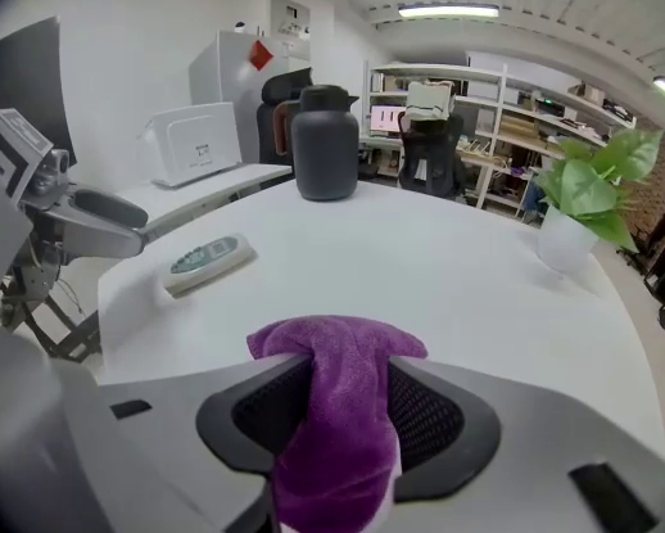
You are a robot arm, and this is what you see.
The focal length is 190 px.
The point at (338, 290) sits 19.9 cm from the camera.
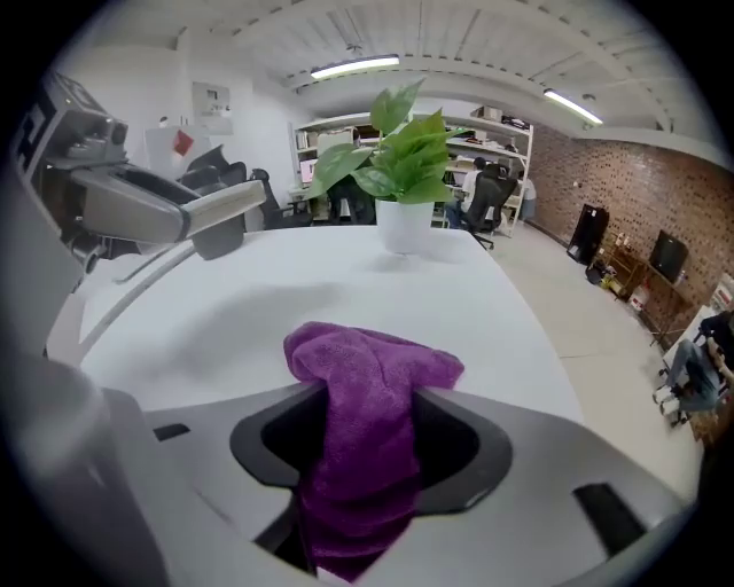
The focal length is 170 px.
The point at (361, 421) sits 8.3 cm from the camera.
